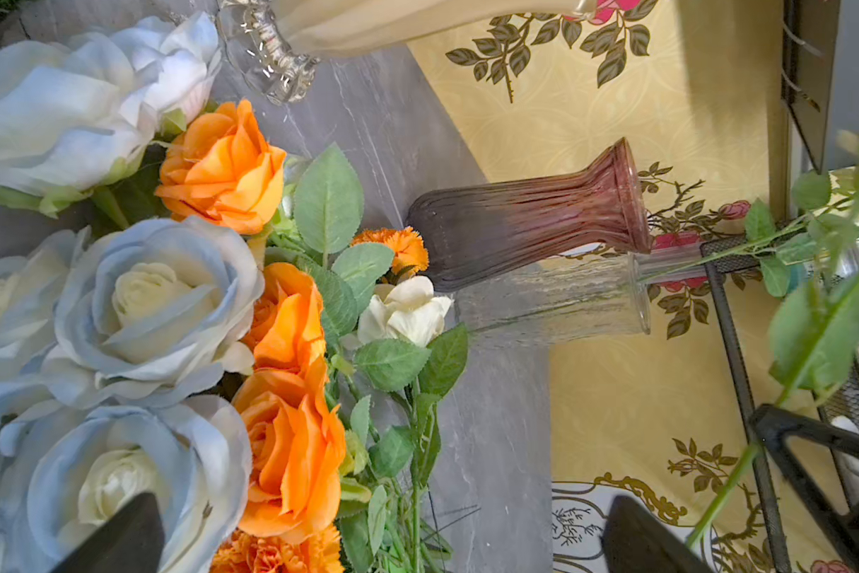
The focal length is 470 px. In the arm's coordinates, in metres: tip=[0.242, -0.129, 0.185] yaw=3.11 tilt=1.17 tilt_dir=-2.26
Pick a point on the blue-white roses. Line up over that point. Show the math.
Blue-white roses: at (148, 298)
Going straight down, the gripper lands at: (104, 489)
Offset right in the image ≈ 0.002 m
Offset up in the image ≈ 0.059 m
Image right, in the arm's axes = (cos(yaw), sin(yaw)) = (cos(3.11), sin(3.11)) = (-1.000, 0.032)
Image up, in the arm's axes = (-sin(yaw), cos(yaw)) = (-0.032, -1.000)
Move = offset right · image right + offset up · image up = 0.002 · (-1.000, 0.032) + 0.059 · (-0.032, -1.000) = (-0.004, -0.059) m
Goal = tip + move = (0.242, -0.129) + (-0.004, -0.059) = (0.238, -0.188) m
Distance to move = √((-0.004)² + (-0.059)²) = 0.059 m
Already lined up (within 0.02 m)? 0.059 ≥ 0.02, so no
